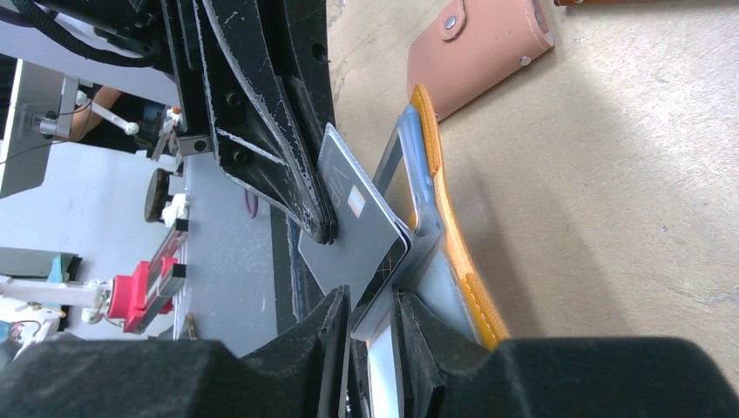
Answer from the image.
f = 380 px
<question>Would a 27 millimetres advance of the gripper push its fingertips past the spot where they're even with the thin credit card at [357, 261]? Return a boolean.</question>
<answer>true</answer>
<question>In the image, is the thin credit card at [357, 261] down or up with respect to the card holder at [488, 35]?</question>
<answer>down</answer>
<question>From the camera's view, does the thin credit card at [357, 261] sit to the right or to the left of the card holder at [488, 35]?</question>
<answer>left</answer>
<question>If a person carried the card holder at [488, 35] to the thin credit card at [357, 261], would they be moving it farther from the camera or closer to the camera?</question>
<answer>closer</answer>
